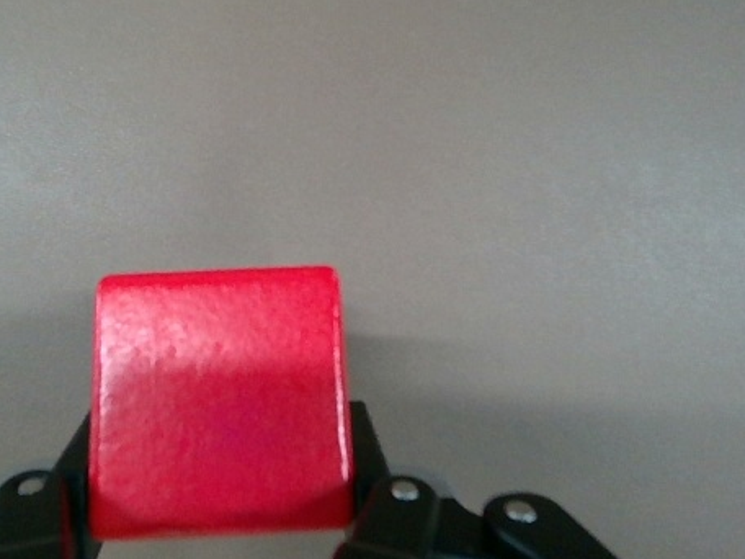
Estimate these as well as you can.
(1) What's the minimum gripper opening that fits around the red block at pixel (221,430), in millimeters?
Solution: Approx. 51mm.
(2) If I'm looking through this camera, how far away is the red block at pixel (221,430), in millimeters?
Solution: Approx. 125mm.
